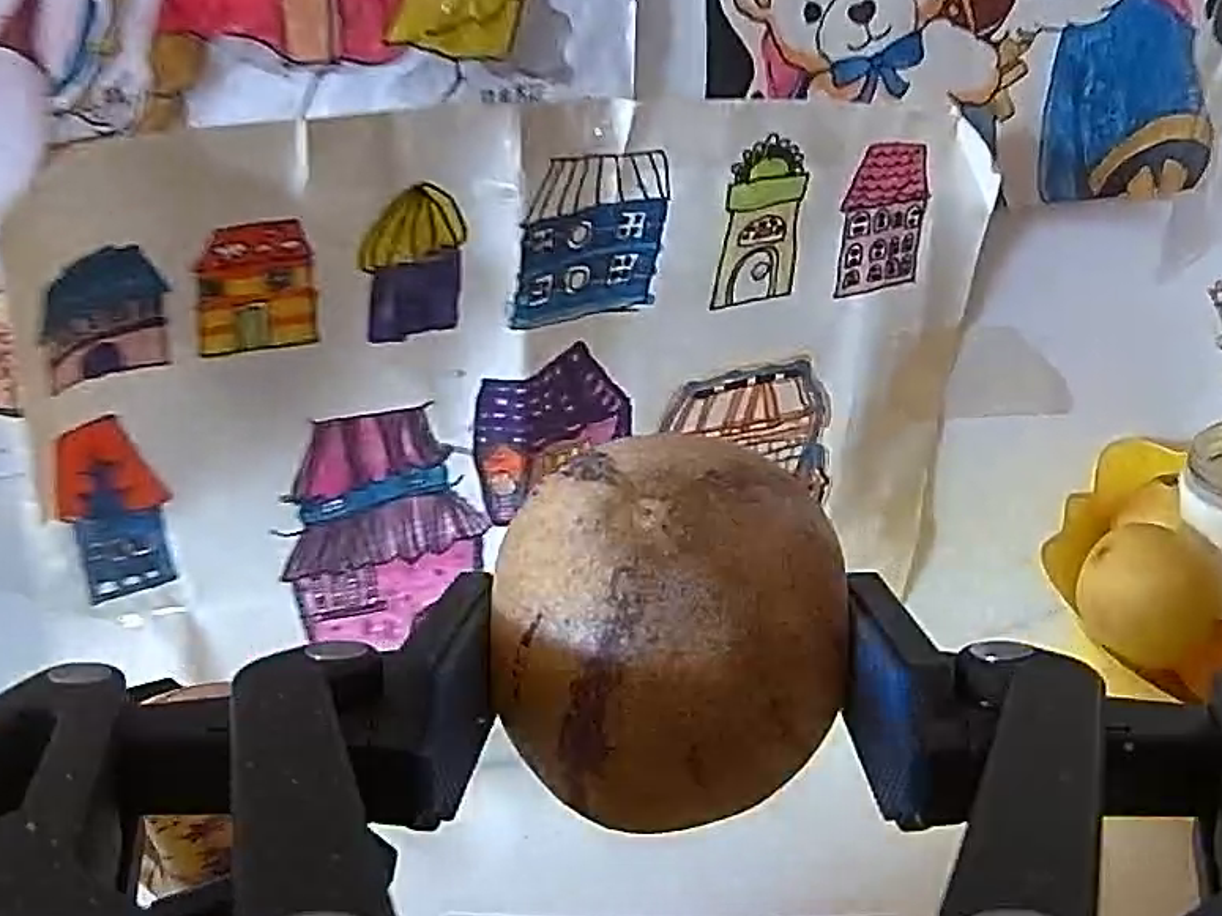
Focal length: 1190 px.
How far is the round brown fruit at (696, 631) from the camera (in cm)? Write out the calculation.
Physical span ≈ 3.7 cm
Edges: (489, 637), (847, 627)
Span in pixels = √((847 − 489)² + (637 − 627)²) = 358 px
Distance = focal length × physical span ÷ span in pixels = 1190 × 3.7 ÷ 358 = 12.3 cm
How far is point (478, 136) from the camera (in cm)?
36.9
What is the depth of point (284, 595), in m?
0.421
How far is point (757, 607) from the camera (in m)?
0.115
